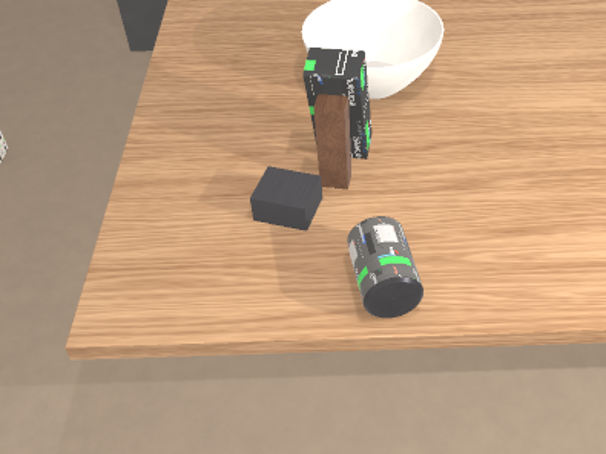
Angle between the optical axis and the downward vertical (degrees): 44
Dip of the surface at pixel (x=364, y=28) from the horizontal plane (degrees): 56
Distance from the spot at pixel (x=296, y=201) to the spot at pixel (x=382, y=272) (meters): 0.191
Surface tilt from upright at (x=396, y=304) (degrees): 0
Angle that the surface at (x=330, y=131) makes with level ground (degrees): 90
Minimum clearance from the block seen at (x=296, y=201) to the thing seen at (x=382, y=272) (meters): 0.078
